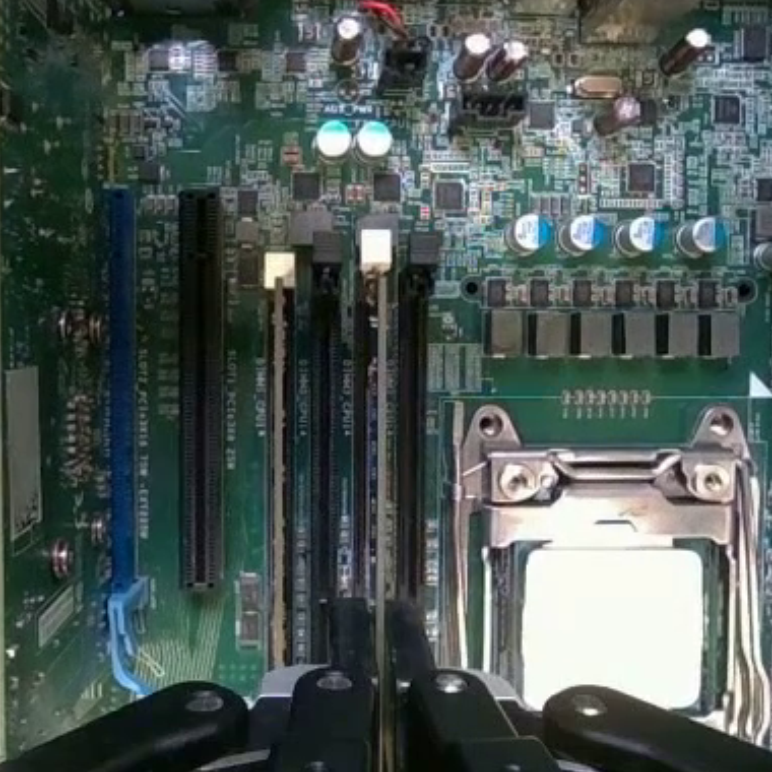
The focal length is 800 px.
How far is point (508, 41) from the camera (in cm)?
17.7
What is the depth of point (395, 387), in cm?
18.4
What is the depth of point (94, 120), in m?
0.162
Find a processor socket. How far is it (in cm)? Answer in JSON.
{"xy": [614, 584], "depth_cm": 18.5}
